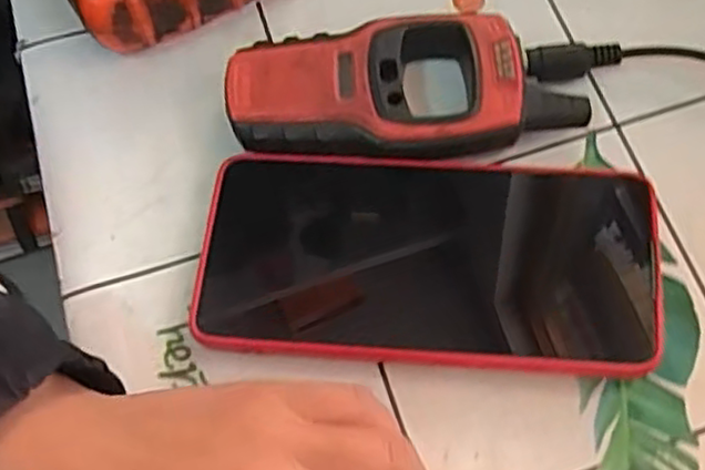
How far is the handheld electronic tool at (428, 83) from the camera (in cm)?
28.6
